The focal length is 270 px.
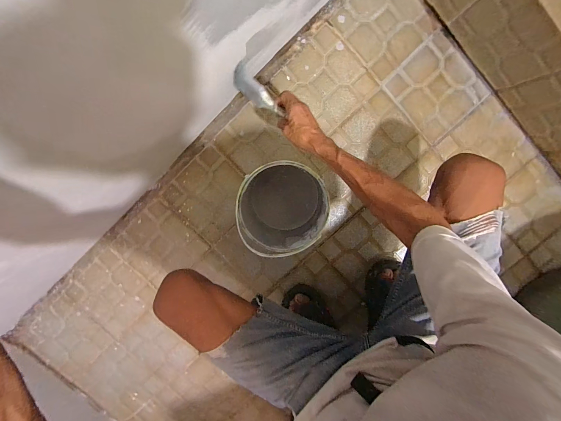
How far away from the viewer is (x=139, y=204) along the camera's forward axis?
72.6 centimetres

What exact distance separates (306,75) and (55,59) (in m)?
0.53

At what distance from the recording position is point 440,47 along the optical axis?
0.65 meters

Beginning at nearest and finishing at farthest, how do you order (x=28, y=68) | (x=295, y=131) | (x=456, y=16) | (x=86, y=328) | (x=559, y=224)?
(x=28, y=68), (x=295, y=131), (x=456, y=16), (x=559, y=224), (x=86, y=328)

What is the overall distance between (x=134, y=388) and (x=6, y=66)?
930mm

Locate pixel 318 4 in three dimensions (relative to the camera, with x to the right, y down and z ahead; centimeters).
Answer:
(8.4, -45.9, 59.8)

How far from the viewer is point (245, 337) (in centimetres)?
49.1

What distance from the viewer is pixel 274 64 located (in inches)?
25.94

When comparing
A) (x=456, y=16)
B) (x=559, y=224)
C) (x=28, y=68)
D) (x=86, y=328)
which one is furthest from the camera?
(x=86, y=328)

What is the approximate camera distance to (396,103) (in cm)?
66.3

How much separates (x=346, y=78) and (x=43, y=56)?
0.60 m

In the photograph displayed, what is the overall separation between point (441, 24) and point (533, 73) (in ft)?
0.74

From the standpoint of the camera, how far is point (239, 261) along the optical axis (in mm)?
751

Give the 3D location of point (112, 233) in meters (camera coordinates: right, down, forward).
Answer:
(-0.460, 0.064, 0.736)

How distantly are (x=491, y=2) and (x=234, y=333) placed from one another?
0.79m

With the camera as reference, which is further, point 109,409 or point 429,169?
point 109,409

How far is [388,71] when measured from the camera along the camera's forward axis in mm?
659

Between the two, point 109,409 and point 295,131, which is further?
point 109,409

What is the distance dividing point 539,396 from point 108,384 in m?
1.04

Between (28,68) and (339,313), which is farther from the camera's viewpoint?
(339,313)

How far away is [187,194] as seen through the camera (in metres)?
0.72

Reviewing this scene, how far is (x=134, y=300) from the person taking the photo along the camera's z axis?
0.77 meters

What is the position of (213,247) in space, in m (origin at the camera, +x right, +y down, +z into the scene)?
(-0.184, 0.102, 0.738)
